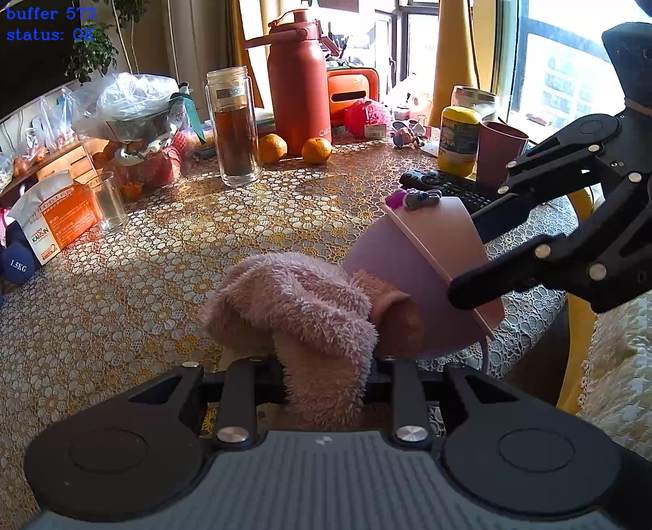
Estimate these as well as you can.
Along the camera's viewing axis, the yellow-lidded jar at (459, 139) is 38.9 cm out.
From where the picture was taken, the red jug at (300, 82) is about 43.4 cm away.
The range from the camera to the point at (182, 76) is 134.3 cm.
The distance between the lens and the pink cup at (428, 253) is 14.2 cm.
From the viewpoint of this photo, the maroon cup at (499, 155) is 35.5 cm away.
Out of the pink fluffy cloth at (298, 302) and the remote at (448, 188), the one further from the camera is the remote.
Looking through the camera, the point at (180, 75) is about 133.8 cm away.
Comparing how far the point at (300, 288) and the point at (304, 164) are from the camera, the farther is the point at (304, 164).
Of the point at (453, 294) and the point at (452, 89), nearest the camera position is the point at (453, 294).
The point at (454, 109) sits 37.9 cm from the camera.
